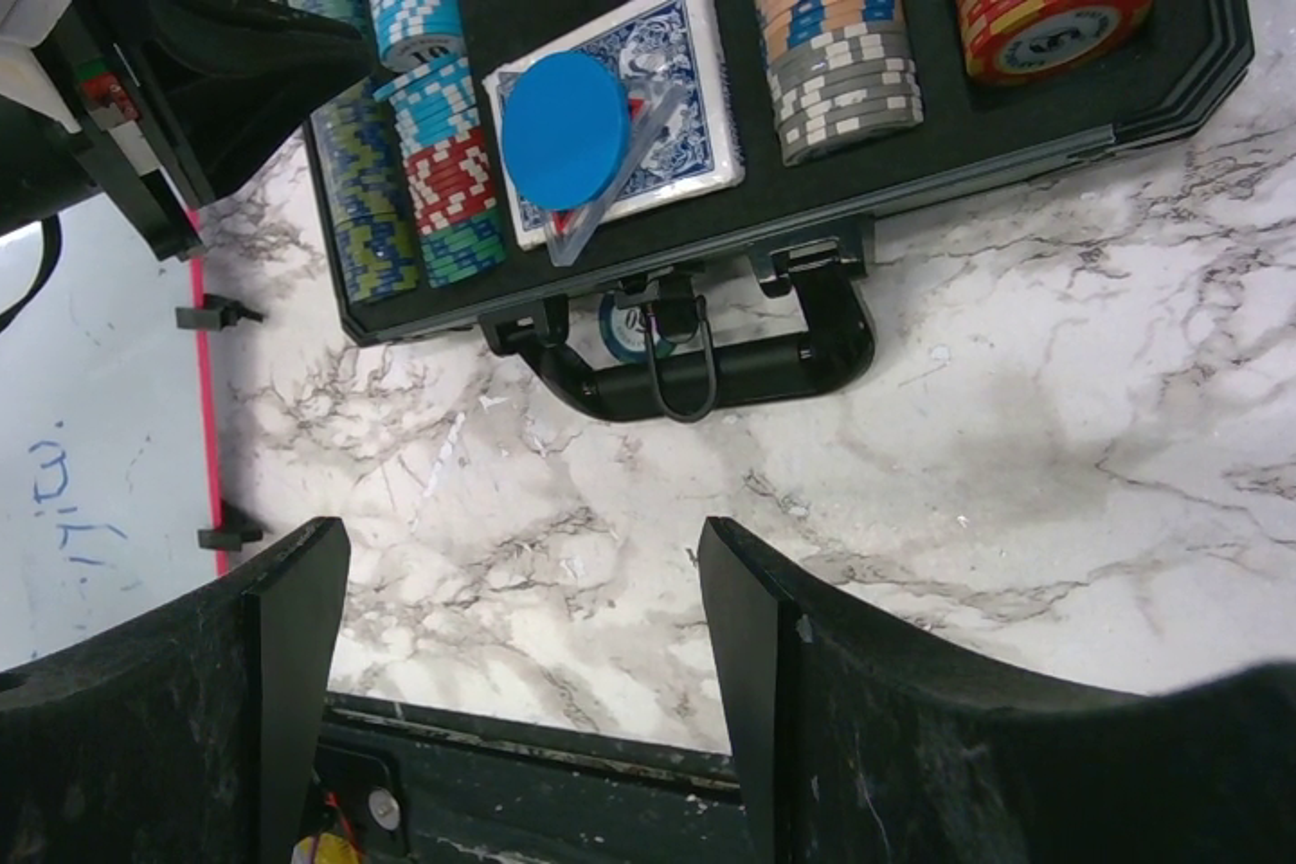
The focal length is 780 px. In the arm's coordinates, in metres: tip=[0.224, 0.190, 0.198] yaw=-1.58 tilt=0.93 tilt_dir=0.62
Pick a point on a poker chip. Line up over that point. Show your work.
Poker chip: at (1028, 36)
Where the gripper would land: (848, 419)
Error right in the picture ≈ 0.058 m
Error up in the picture ≈ 0.108 m
Picture right, in the arm's axes = (cos(yaw), sin(yaw)) = (cos(-1.58), sin(-1.58)) = (-0.009, -1.000)
Picture up, in the arm's axes = (-sin(yaw), cos(yaw)) = (1.000, -0.009)
Move = error right * picture right + error up * picture up = 0.058 * (-0.009, -1.000) + 0.108 * (1.000, -0.009) = (0.107, -0.059) m
Target = tip + move = (0.224, 0.190) + (0.107, -0.059) = (0.331, 0.131) m
Distance to move = sqrt(0.107^2 + (-0.059)^2) = 0.122 m
Lined up before the move (within 0.02 m)? 0.122 >= 0.02, so no
